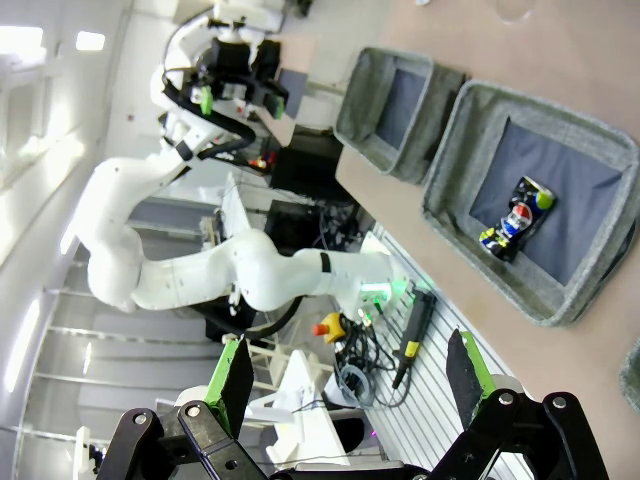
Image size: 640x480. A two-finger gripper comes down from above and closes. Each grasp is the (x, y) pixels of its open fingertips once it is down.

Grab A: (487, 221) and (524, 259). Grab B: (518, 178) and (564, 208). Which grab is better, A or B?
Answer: A

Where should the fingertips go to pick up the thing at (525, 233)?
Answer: [[504, 206], [543, 242]]

